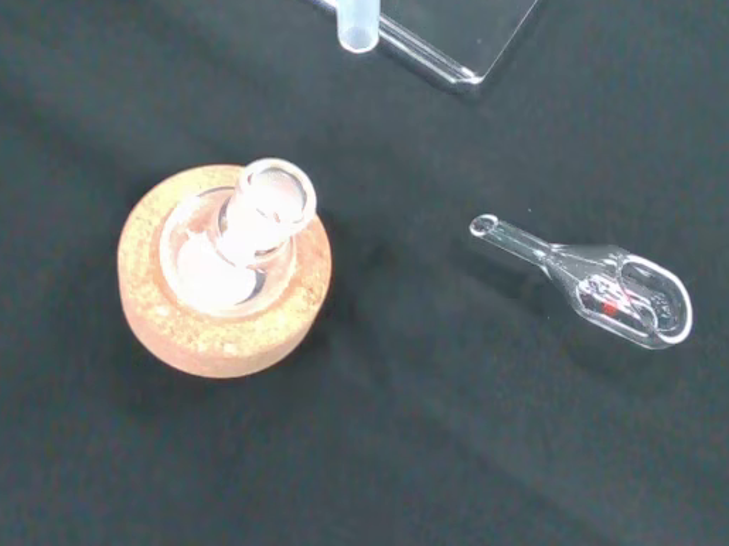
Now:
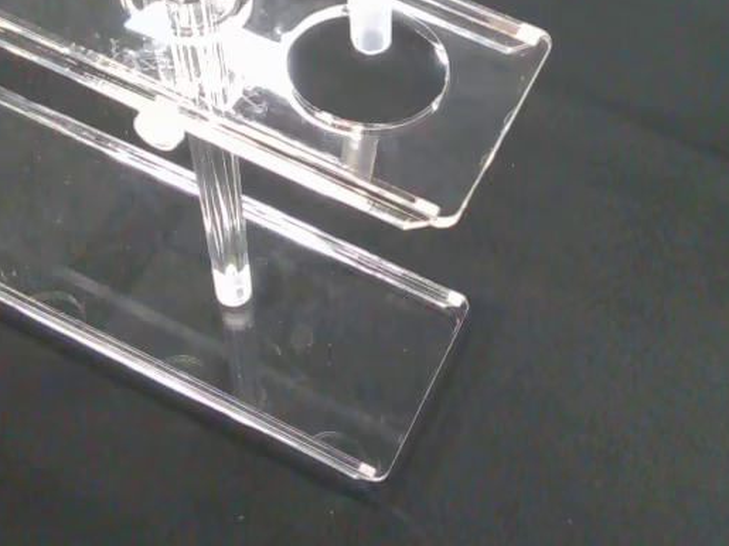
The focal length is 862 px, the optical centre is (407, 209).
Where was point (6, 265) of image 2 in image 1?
out of view
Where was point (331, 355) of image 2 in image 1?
out of view
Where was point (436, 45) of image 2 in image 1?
out of view
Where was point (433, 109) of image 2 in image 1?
out of view
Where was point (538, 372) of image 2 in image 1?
[601, 40]
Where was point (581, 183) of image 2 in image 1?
out of view
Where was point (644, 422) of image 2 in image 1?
[680, 91]
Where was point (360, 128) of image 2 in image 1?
out of view
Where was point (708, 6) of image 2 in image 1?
out of view
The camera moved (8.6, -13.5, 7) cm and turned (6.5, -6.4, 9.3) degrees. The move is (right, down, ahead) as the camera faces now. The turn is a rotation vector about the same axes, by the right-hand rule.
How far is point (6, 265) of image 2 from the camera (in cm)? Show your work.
Match in image 1: out of view, so can't triangulate
Estimated depth ≈ 39.9 cm
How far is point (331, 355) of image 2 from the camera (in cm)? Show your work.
Match in image 1: out of view, so can't triangulate
Estimated depth ≈ 39.0 cm
